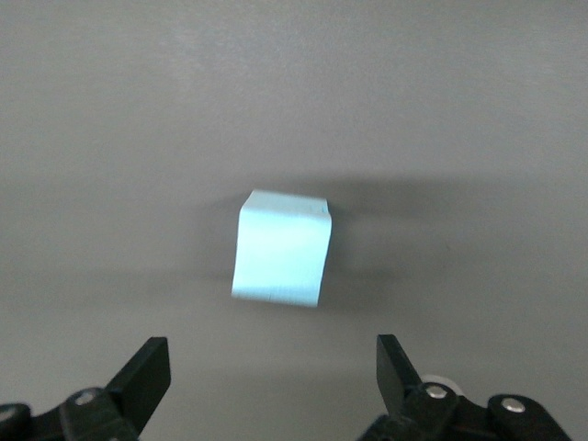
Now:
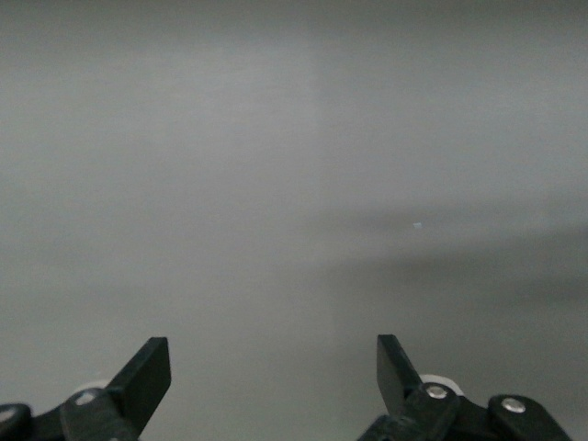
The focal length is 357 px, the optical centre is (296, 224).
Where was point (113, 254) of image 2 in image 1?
[81, 266]
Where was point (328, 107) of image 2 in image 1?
[513, 41]
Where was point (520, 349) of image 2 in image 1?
out of view
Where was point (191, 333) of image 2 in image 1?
[207, 400]
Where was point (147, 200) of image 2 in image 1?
[151, 178]
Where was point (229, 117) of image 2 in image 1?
[326, 36]
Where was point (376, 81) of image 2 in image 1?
out of view
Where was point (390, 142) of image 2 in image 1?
out of view
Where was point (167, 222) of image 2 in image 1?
[185, 220]
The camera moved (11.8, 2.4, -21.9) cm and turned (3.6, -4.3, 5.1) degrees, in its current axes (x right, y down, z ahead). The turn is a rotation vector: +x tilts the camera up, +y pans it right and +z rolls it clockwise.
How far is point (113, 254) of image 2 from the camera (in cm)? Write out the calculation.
Match in image 1: (81, 266)
Lens distortion: small
Without the rotation = (81, 266) rotated by (-3.6, 4.3, -5.1) degrees = (119, 304)
Disparity in y = 304 − 254 = 50 px
Pixels from centre = 304 − 224 = 80 px
Depth = (focal length × move down − pixels from centre × move ahead) ÷ disparity = (357 × 2.4 − 80 × (-21.9)) ÷ 50 = (856.8 − (-1752)) ÷ 50 = 2608.8 ÷ 50 = 52.2 cm
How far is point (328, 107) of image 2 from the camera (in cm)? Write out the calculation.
Match in image 1: (513, 41)
Lens distortion: small
Without the rotation = (513, 41) rotated by (-3.6, 4.3, -5.1) degrees = (527, 41)
Disparity in x = 527 − 328 = 199 px
Pixels from centre = 527 − 296 = 231 px
Depth = (focal length × move right − pixels from centre × move ahead) ÷ disparity = (357 × 11.8 − 231 × (-21.9)) ÷ 199 = (4212.6 − (-5058.9)) ÷ 199 = 9271.5 ÷ 199 = 46.6 cm
